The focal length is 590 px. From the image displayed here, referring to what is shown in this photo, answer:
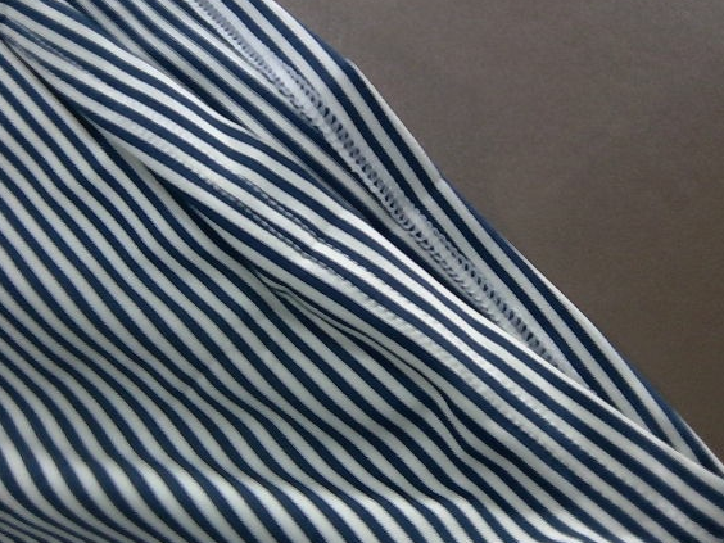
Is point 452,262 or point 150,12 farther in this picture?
point 150,12

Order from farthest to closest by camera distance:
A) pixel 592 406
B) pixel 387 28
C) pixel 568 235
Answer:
1. pixel 387 28
2. pixel 568 235
3. pixel 592 406

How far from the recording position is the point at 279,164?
0.175m

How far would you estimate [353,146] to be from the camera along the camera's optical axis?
0.581 feet

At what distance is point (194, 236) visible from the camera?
0.177 m

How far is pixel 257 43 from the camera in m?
0.188

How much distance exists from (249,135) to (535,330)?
0.336 ft

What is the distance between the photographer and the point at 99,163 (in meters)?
0.183

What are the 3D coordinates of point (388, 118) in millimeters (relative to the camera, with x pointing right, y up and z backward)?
(8, 46, -179)

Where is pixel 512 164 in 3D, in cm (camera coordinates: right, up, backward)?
(4.7, 3.3, -18.5)

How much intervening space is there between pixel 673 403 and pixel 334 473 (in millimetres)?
96

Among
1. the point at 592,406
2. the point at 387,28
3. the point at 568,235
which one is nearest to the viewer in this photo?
the point at 592,406

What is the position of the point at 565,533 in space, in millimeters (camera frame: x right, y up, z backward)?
(53, -68, -154)

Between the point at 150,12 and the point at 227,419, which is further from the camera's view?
the point at 150,12

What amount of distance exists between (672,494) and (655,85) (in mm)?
123

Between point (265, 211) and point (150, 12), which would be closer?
point (265, 211)

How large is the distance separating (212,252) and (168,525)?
7.6 centimetres

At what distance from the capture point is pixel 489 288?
17.4 centimetres

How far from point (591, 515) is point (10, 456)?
158 mm

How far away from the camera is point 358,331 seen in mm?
164

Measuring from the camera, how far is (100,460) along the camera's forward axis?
16.4 cm

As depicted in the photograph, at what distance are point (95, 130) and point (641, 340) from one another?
0.177 m

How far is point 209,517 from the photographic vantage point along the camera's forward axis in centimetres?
15.6
